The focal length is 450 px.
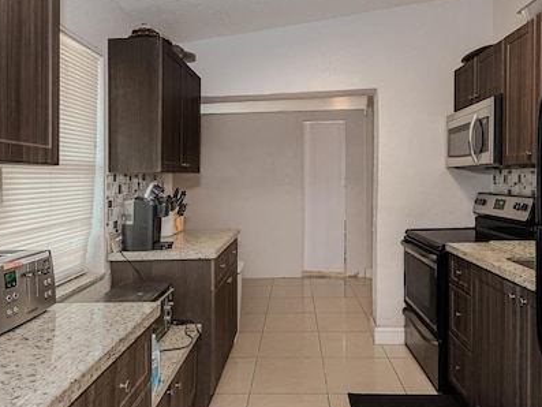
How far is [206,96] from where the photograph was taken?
397cm

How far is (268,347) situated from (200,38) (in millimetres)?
2732

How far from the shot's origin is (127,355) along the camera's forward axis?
4.62ft

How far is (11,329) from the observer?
4.40ft

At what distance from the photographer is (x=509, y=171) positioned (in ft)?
11.5

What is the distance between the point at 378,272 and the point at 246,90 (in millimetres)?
1964

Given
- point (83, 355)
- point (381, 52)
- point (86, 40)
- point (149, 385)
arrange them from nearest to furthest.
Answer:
point (83, 355) < point (149, 385) < point (86, 40) < point (381, 52)

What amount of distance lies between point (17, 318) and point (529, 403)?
2038mm

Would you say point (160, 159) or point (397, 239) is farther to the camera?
point (397, 239)

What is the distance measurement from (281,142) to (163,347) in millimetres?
3914

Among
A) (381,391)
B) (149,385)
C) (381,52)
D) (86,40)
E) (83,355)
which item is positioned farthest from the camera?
(381,52)

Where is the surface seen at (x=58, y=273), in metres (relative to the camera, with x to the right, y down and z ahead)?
(-1.17, 0.38, 2.40)

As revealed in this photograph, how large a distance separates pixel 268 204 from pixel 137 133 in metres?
3.31

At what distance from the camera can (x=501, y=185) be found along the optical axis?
3634mm

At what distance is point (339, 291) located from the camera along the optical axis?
5.49 metres

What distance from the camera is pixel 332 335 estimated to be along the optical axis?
4.10 meters

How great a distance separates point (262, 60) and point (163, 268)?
2.10m

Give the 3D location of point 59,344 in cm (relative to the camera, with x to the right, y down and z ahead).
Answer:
(-60, 40, 125)

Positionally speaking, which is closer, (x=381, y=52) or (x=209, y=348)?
(x=209, y=348)

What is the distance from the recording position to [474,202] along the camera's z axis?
3.85 meters

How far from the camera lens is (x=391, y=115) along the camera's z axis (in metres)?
3.85

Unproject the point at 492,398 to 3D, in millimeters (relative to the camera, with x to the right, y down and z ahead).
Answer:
(1098, 965, 2389)

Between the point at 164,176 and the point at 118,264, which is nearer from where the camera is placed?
the point at 118,264
